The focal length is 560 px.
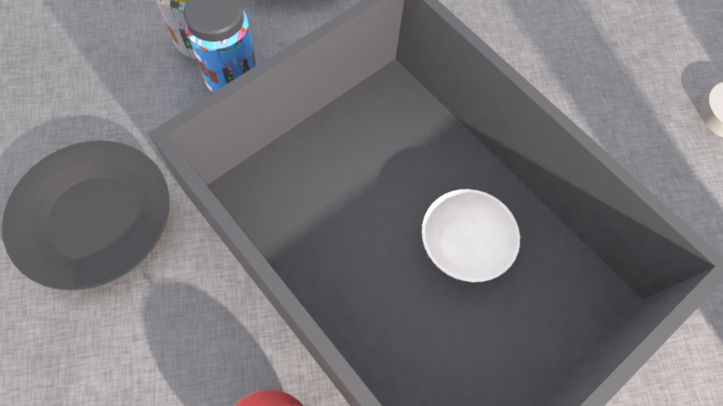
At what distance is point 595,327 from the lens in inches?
21.41

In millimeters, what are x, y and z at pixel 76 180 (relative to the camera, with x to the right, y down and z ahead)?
(-299, -23, 582)

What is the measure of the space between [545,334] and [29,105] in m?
0.605

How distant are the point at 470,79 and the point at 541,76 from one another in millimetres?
146

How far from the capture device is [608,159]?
0.485 metres

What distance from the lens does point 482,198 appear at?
1.850ft

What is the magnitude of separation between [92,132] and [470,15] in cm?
46.9

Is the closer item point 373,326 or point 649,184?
point 373,326

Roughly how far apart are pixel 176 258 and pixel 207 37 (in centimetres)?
21.9

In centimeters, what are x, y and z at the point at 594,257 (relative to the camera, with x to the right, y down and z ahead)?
(24.0, 5.6, 57.3)

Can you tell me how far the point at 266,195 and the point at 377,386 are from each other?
0.224m

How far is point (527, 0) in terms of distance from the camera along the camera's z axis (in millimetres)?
710

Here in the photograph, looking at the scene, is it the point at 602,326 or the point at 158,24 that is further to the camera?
the point at 158,24

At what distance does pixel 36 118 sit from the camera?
61.6cm

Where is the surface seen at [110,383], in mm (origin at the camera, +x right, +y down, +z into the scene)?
(-230, 166, 510)

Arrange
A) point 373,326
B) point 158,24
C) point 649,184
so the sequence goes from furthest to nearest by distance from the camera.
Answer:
point 158,24, point 649,184, point 373,326

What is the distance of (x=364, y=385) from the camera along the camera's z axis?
40.3 centimetres

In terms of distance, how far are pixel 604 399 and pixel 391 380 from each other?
0.188 metres

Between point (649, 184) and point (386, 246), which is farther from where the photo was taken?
point (649, 184)

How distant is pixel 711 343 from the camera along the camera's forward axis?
21.45 inches

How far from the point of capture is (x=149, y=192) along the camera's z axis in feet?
1.881

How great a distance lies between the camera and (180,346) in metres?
0.525

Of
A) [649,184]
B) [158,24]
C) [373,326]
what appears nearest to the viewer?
[373,326]
